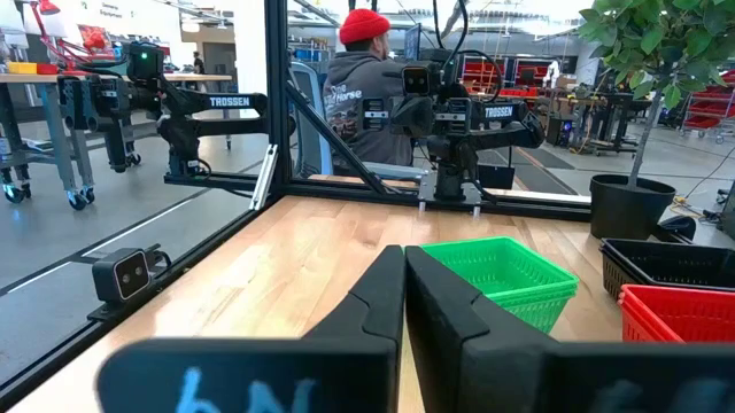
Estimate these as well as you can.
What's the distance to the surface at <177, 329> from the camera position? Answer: 0.375 m
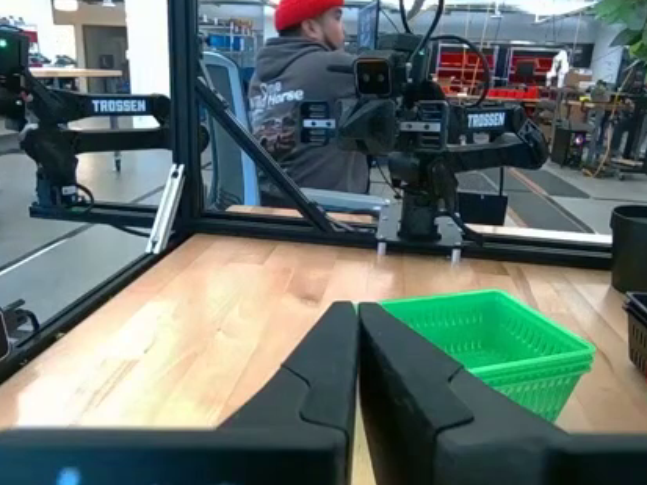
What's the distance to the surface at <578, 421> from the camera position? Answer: 0.402 m
